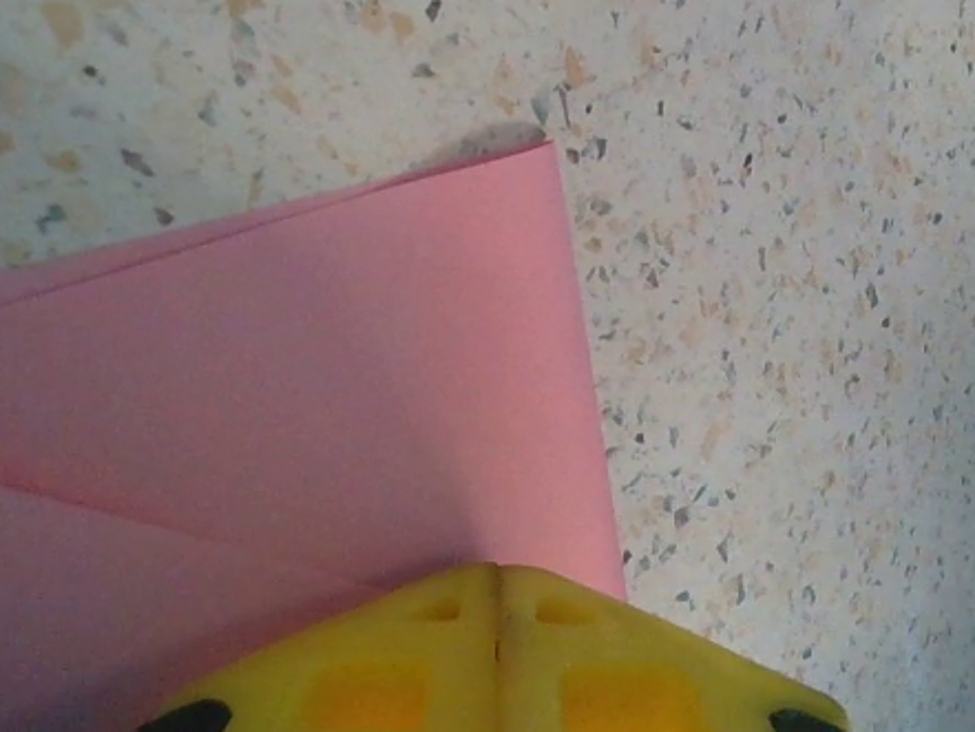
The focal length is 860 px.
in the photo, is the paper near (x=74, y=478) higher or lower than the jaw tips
higher
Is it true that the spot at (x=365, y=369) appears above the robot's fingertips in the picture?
yes
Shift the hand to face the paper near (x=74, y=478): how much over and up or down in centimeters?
3.2 centimetres to the left; 3.1 centimetres up
